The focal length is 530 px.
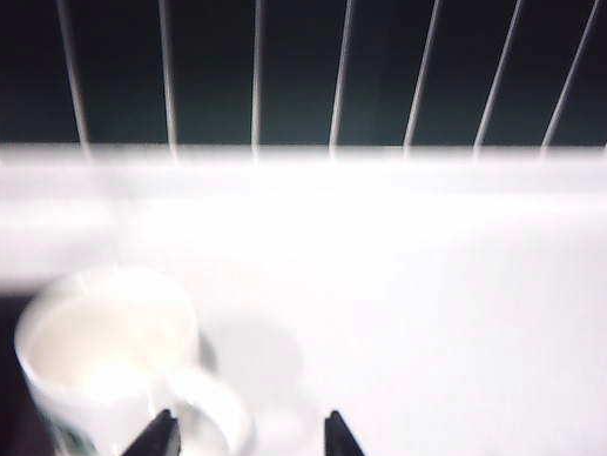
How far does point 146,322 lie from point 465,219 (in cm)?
35.0

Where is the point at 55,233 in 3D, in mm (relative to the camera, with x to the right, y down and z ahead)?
(-216, 5, 468)

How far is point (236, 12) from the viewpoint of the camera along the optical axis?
0.44 m

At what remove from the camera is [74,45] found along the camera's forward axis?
43.3 centimetres

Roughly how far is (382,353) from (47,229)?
12.05 inches

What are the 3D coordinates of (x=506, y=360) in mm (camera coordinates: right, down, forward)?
(150, 98, 397)

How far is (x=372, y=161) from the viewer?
531 mm

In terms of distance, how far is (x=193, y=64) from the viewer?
0.46m

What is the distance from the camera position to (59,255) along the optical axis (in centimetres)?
44.4

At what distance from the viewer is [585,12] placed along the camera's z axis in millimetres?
487

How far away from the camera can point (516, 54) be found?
19.72 inches

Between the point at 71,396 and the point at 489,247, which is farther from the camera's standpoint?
the point at 489,247

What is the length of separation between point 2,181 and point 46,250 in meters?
0.09

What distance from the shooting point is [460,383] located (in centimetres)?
37.6

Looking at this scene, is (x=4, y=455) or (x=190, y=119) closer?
(x=4, y=455)

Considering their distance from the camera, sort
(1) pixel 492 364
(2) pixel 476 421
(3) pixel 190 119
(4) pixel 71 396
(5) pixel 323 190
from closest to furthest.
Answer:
(4) pixel 71 396, (2) pixel 476 421, (1) pixel 492 364, (3) pixel 190 119, (5) pixel 323 190

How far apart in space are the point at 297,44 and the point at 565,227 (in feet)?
1.08

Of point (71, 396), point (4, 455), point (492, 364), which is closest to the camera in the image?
point (71, 396)

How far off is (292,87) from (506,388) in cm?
30.3

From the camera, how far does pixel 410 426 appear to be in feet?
1.13

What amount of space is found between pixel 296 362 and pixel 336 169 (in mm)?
219

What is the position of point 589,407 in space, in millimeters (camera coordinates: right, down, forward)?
(197, 123, 369)

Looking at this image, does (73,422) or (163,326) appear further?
(163,326)
